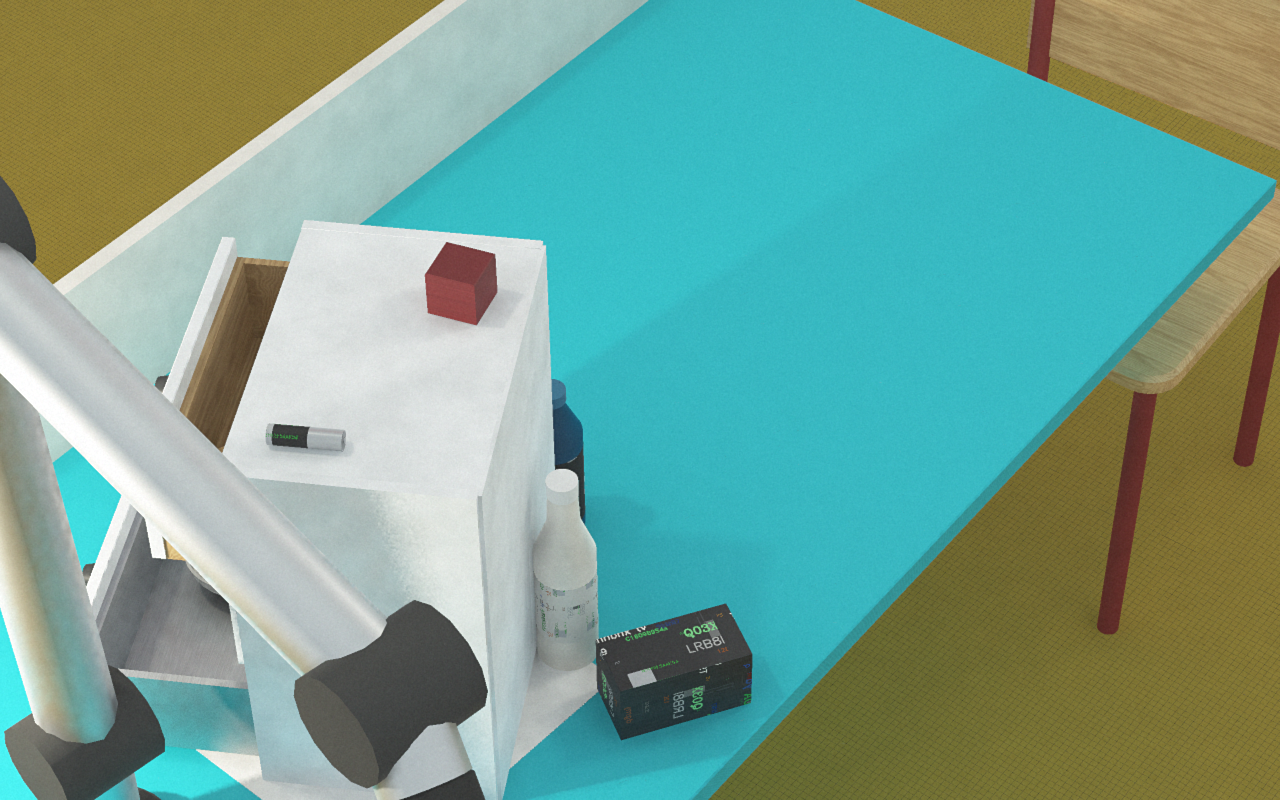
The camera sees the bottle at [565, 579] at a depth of 8.6 feet.
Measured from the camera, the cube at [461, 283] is 8.0 feet away.
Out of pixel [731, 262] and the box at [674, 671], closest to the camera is the box at [674, 671].
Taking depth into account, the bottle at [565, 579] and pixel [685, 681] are 0.5 feet apart.
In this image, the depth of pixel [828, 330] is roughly 10.0 feet.
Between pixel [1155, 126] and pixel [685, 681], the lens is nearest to pixel [685, 681].
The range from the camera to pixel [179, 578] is 9.1 feet.
